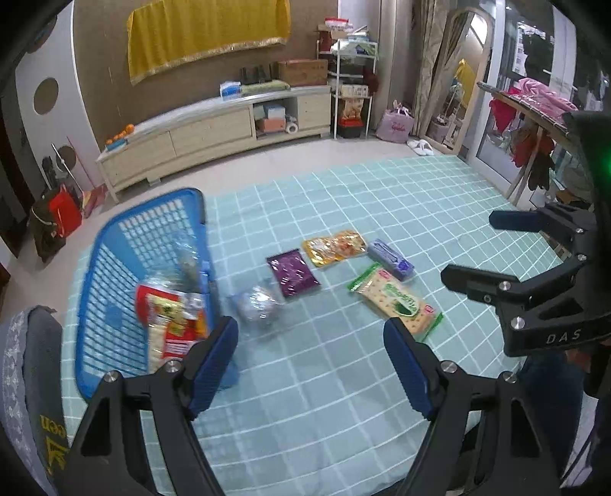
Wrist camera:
| green cracker pack (x, y) | <397, 301> |
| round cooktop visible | no |
| the spot at pixel <174, 93> depth estimate (centimeters) | 118 |
| dist the spot at pixel <172, 120> to the spot at pixel <418, 88> (centimeters) | 187 |
| shelf rack position in the image | <351, 99> |
